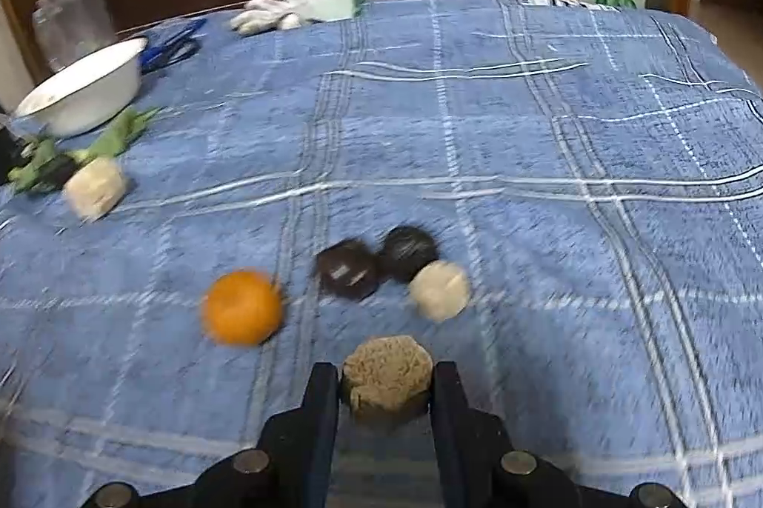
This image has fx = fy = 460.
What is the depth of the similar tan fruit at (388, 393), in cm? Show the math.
Actual size ≈ 2.4 cm
Edge pixels: (388, 336), (388, 427)
Apparent size = 427 - 336 = 91 px
Distance from the camera = focal length · actual size / apparent size = 460 · 2.4 / 91 = 12.1 cm
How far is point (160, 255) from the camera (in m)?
0.223
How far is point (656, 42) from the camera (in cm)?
33.2
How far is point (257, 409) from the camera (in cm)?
16.0
